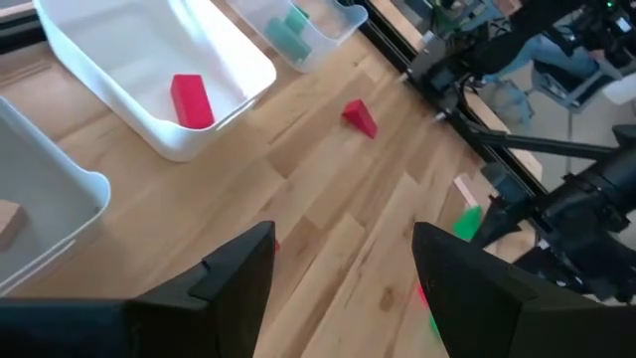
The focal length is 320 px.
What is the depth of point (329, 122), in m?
0.485
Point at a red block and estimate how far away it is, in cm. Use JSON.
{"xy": [195, 115], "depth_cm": 34.4}
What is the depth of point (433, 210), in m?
0.525
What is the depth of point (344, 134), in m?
0.491
